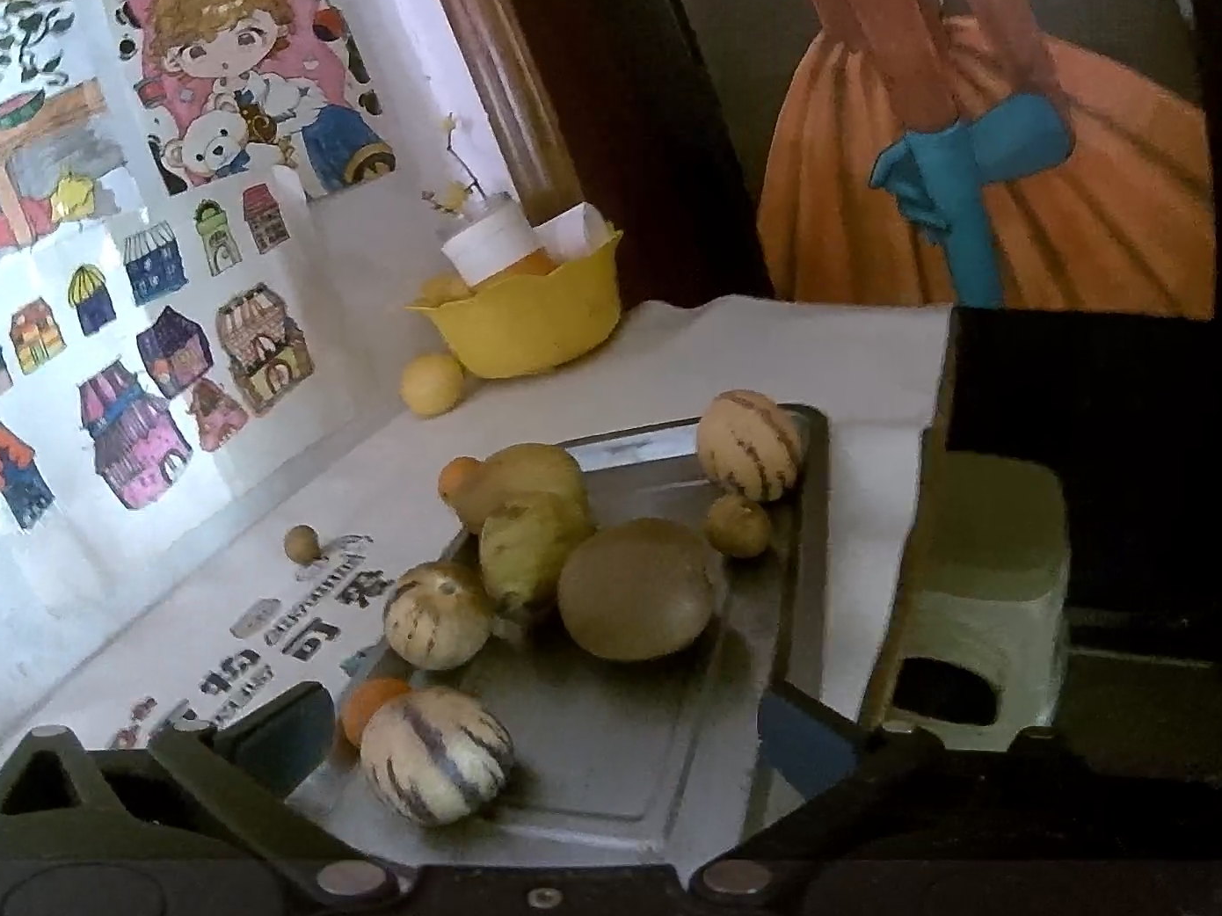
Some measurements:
Question: Of two statements, 'the small brown fruit at [301, 543] is left of the centre' and 'the small brown fruit at [301, 543] is right of the centre', which is true, the second or the first?
[a] the first [b] the second
Answer: a

Question: Which word wrongly describes where the brown kiwi is relative to the small brown fruit at [301, 543], right or left?
[a] left [b] right
Answer: a

Question: If the camera were focused on the lemon, would switching to the brown kiwi mean focusing farther away?
[a] no [b] yes
Answer: a

